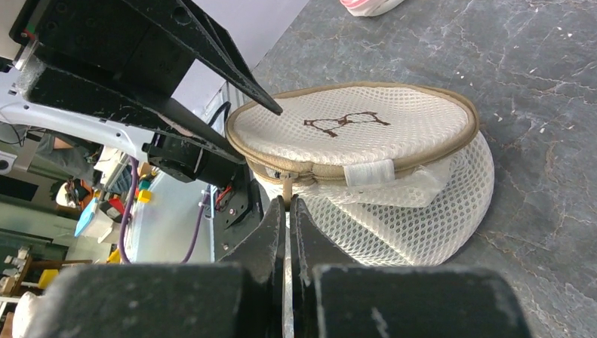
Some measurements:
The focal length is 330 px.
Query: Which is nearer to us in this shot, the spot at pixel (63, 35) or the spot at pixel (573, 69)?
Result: spot at pixel (63, 35)
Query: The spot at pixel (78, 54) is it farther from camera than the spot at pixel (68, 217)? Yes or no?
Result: No.
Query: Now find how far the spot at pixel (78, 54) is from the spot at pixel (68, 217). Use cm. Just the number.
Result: 631.1
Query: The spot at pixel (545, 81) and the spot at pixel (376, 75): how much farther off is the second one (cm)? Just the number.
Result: 14.3
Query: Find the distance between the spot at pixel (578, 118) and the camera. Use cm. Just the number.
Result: 22.2
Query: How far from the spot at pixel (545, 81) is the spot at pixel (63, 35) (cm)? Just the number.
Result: 31.2
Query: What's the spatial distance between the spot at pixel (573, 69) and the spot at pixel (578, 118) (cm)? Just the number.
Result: 4.0
